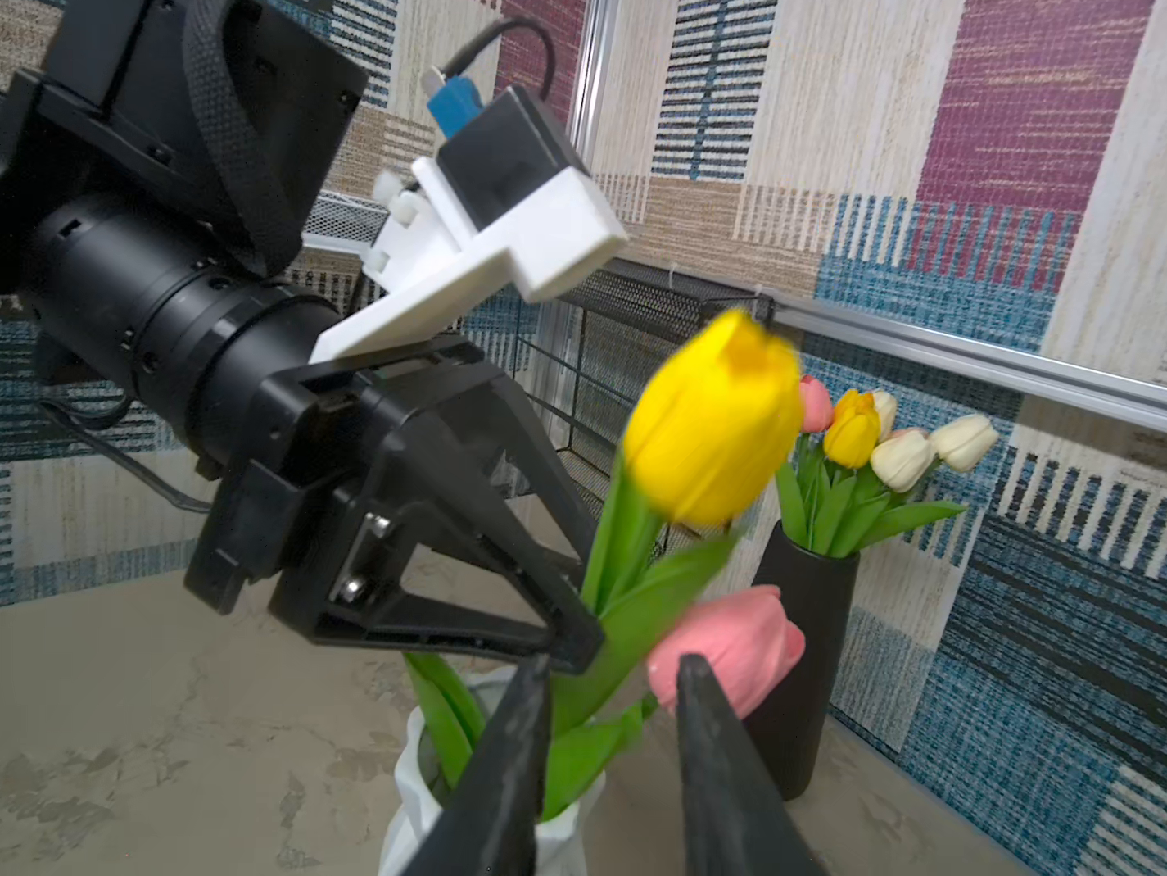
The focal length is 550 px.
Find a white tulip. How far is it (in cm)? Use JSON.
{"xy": [963, 440], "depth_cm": 39.4}
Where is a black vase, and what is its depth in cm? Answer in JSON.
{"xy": [816, 580], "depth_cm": 43.8}
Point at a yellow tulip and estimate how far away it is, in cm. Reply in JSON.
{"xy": [854, 430], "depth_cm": 40.8}
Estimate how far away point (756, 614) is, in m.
0.17
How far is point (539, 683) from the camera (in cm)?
8.6
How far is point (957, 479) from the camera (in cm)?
53.3
